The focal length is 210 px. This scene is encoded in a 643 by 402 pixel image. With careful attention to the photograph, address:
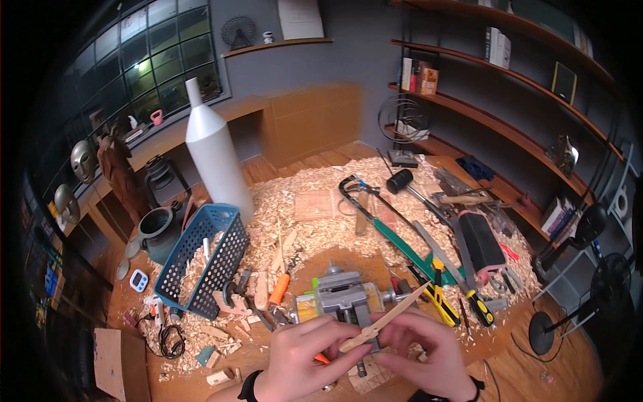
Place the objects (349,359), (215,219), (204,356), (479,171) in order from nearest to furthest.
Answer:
1. (349,359)
2. (204,356)
3. (215,219)
4. (479,171)

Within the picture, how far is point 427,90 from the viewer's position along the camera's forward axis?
114.0cm

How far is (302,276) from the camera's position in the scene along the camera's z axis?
0.488 metres

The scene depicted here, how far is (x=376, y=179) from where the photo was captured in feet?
2.359

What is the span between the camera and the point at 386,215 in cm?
57.2

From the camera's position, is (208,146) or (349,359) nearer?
(349,359)

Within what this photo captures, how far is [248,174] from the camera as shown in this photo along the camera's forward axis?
2062 mm

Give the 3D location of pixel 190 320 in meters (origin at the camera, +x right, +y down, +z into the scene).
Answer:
(-0.366, 0.246, 0.384)

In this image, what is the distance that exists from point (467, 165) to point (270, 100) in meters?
1.742

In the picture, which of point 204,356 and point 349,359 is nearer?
point 349,359

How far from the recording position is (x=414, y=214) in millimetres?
590

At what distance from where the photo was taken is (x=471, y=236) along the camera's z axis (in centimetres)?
48.5

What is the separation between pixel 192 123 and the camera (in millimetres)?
341

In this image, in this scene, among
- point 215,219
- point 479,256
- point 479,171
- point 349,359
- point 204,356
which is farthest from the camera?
point 479,171

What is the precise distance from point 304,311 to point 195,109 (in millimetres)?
499

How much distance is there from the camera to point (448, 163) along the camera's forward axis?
2.786 feet

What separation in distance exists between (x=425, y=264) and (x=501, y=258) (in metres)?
0.253

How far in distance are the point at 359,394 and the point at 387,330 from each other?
0.233m

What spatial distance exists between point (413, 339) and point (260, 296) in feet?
1.123

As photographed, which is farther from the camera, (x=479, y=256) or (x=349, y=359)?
(x=479, y=256)

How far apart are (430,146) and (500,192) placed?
0.615 meters

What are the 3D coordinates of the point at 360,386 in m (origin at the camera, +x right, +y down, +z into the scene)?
(0.049, 0.314, 0.306)

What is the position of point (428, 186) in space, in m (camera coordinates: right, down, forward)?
(0.336, -0.133, 0.681)
